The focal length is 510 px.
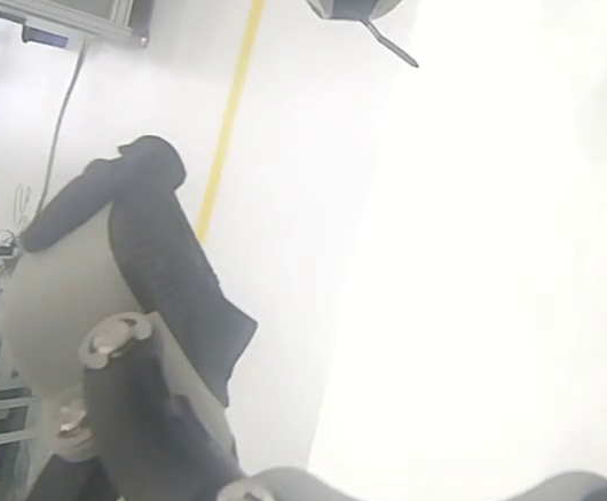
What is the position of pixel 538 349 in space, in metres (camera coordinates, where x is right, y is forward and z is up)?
(0.166, 0.340, -0.069)

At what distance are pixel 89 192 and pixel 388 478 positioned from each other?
0.420 metres

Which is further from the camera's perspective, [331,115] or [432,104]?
[331,115]

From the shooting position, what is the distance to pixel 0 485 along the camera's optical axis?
13.072 ft

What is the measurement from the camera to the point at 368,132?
1525 millimetres

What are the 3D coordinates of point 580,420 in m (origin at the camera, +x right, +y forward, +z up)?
(0.180, 0.314, -0.110)

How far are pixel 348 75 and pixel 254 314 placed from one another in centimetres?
91.0

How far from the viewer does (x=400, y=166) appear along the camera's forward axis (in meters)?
0.463

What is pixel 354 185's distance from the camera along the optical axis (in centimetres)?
157.1

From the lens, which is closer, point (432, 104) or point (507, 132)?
point (507, 132)

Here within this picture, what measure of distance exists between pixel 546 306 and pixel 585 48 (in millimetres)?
186

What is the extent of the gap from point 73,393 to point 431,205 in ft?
1.207

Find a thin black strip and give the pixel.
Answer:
(395,47)

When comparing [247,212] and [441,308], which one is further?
[247,212]

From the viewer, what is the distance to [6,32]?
17.222 feet

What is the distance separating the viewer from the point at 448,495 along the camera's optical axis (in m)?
0.401

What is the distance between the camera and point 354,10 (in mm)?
170

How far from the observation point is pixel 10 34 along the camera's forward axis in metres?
5.220
